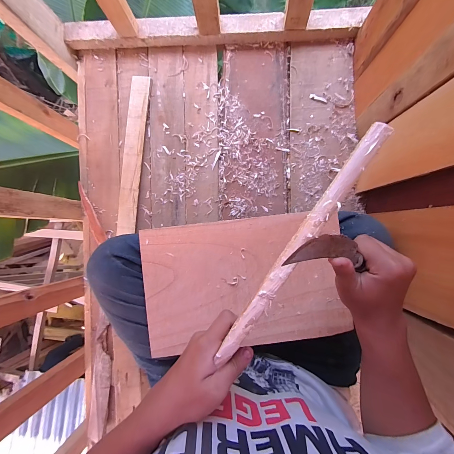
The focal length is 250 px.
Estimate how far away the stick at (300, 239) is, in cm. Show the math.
Edge pixels: (385, 124), (216, 362)
Physical span ≈ 26.4 cm
Span in pixels = √((385 - 216)² + (362 - 124)²) = 292 px
Depth = focal length × physical span / span in pixels = 250 × 26.4 / 292 = 22.6 cm
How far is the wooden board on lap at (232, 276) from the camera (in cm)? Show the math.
Edge pixels: (145, 294), (333, 273)
Physical span ≈ 30.8 cm
Span in pixels = √((333 - 145)² + (294 - 273)²) = 189 px
Depth = focal length × physical span / span in pixels = 250 × 30.8 / 189 = 40.7 cm
